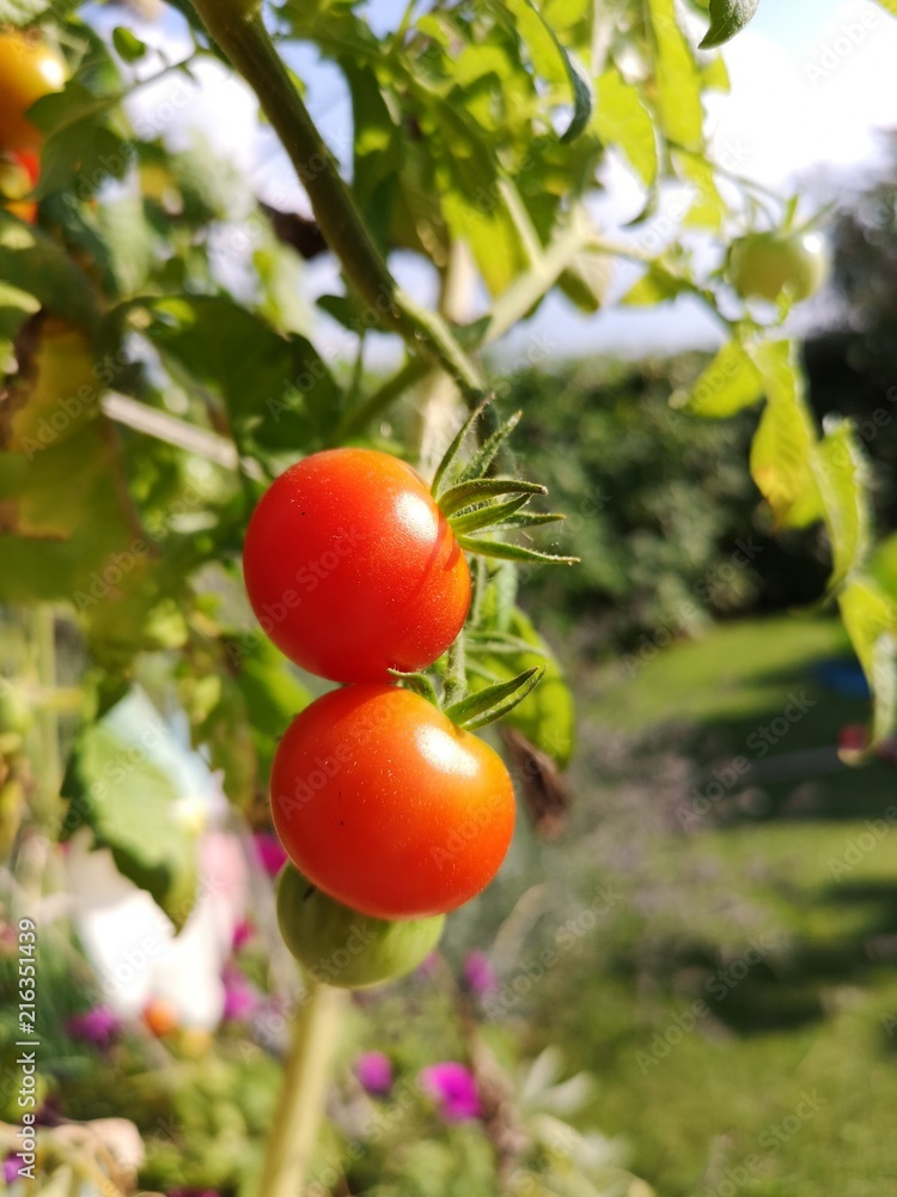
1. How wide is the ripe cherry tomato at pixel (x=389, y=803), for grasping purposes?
2.6 centimetres
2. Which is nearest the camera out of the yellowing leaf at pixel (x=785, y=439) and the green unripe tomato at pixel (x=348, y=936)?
the green unripe tomato
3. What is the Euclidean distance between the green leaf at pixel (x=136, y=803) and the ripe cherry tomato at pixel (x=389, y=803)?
8.8 centimetres
